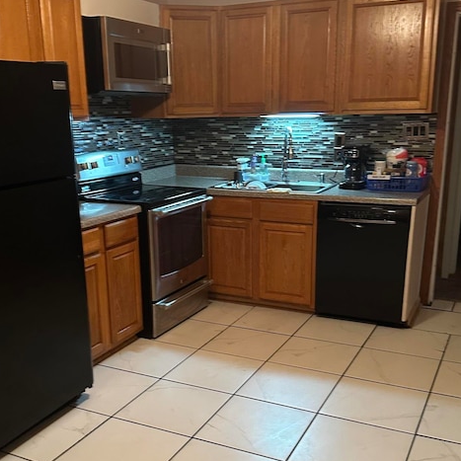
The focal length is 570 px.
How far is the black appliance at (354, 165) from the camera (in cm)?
405.1
